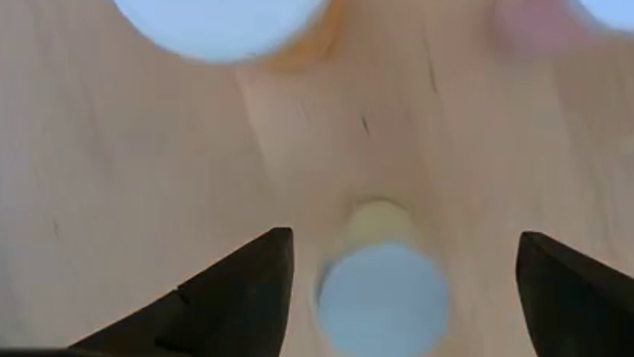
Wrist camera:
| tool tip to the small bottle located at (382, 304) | 1.7 cm |
